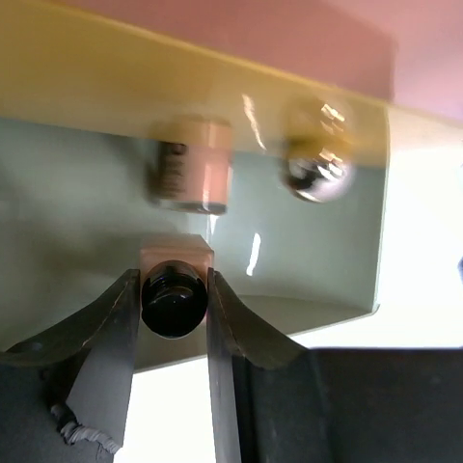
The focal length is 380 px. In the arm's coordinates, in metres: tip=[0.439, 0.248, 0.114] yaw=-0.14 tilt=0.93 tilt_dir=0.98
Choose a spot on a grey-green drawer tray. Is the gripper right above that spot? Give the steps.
Grey-green drawer tray: pixel (26, 213)
Spot straight below the gripper: (173, 279)
Offset right in the picture ~ -0.042 m
Offset up in the picture ~ 0.024 m
Picture right, in the arm's axes = (cos(yaw), sin(yaw)) = (cos(-0.14), sin(-0.14)) = (0.990, -0.140)
Picture up, in the arm's axes = (-sin(yaw), cos(yaw)) = (0.140, 0.990)
Move = offset right * picture right + offset up * picture up = -0.042 * (0.990, -0.140) + 0.024 * (0.140, 0.990) = (-0.038, 0.030) m
New position = tip + move = (0.439, 0.248) + (-0.038, 0.030) = (0.401, 0.278) m
Length of the move = sqrt((-0.038)**2 + 0.030**2) = 0.048 m
Lined up (within 0.02 m)? 0.048 >= 0.02, so no
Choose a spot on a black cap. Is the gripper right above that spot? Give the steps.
Black cap: pixel (175, 303)
Spot straight below the gripper: (173, 279)
Offset right in the picture ~ -0.011 m
Offset up in the picture ~ -0.004 m
Picture right, in the arm's axes = (cos(yaw), sin(yaw)) = (cos(-0.14), sin(-0.14)) = (0.990, -0.140)
Picture up, in the arm's axes = (-sin(yaw), cos(yaw)) = (0.140, 0.990)
Move = offset right * picture right + offset up * picture up = -0.011 * (0.990, -0.140) + (-0.004) * (0.140, 0.990) = (-0.011, -0.002) m
New position = tip + move = (0.439, 0.248) + (-0.011, -0.002) = (0.428, 0.246) m
Length of the move = sqrt((-0.011)**2 + (-0.002)**2) = 0.011 m
Lined up (within 0.02 m)? 0.011 < 0.02, so yes
